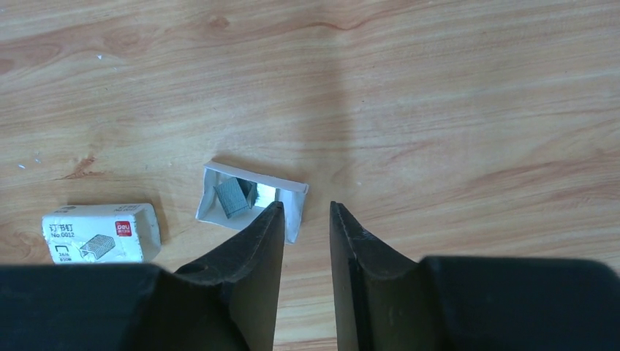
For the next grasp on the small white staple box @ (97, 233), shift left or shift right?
left
